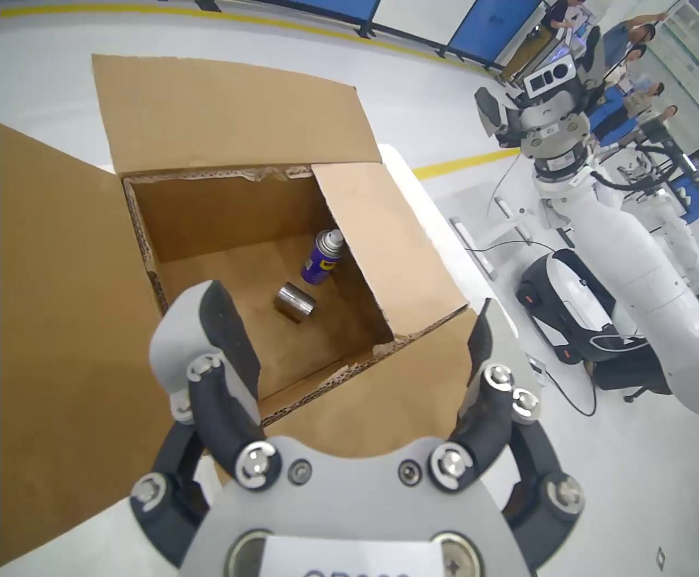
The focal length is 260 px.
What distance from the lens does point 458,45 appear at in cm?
307.9

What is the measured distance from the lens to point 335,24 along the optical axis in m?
2.214

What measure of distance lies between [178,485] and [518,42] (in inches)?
213.49

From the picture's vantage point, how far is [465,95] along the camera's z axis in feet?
9.568

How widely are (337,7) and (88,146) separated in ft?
7.611

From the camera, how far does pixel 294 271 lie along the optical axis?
0.413m

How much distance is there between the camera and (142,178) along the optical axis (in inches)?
8.65

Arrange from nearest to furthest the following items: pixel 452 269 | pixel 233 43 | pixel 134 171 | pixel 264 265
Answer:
1. pixel 134 171
2. pixel 264 265
3. pixel 452 269
4. pixel 233 43

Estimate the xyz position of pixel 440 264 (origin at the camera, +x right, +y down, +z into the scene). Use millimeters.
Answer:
(107, -30, 335)

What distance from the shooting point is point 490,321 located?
11.1cm

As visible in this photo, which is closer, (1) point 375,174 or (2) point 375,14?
(1) point 375,174

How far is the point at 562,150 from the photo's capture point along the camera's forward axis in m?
0.304

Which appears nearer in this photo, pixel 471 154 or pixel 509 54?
pixel 471 154

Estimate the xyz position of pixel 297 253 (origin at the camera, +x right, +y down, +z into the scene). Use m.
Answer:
(-0.096, -0.058, 0.427)

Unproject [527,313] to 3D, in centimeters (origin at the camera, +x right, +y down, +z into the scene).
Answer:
(111.5, 16.3, 168.4)

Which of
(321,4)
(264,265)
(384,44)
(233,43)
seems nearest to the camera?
(264,265)

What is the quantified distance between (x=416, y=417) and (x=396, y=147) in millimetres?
2006

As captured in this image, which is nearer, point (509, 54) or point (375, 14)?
point (375, 14)

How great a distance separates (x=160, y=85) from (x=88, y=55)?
1.669 m

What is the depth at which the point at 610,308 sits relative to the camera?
1456 millimetres

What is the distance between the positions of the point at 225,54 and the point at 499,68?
424.3 cm

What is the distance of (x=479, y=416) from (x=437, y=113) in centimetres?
294.3

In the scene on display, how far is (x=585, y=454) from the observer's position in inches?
54.86
